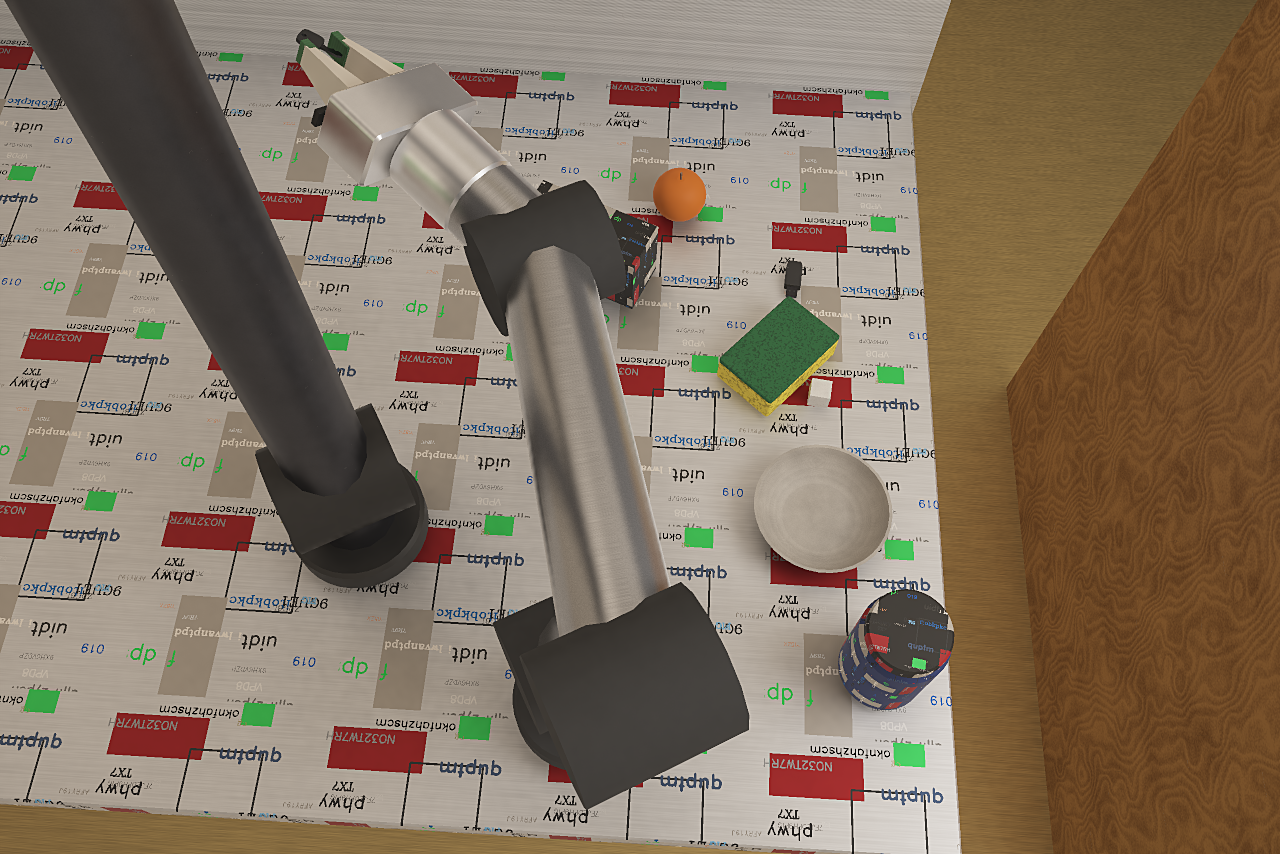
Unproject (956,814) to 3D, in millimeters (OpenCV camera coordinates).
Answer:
(284, 348, 1016)

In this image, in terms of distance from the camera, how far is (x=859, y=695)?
3.412 ft

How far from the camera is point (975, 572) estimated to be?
191.5 centimetres

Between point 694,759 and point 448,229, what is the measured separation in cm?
52.0

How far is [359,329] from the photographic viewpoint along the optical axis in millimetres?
1229

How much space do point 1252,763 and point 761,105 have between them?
0.915 meters

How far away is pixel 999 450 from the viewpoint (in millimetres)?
2019

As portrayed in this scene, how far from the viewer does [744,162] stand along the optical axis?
1344mm

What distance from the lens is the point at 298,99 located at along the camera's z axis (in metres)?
1.373

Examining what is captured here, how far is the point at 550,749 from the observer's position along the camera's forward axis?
1.000 metres

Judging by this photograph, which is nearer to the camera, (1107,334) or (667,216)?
(667,216)

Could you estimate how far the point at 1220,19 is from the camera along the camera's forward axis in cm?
250.9

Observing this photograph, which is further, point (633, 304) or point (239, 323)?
point (633, 304)

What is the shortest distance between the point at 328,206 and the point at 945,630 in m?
0.824

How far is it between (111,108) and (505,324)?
1.076ft

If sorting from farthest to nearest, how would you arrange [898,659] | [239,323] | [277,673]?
[277,673], [898,659], [239,323]

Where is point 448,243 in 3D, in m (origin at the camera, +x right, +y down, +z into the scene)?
(-0.217, -0.208, 1.282)
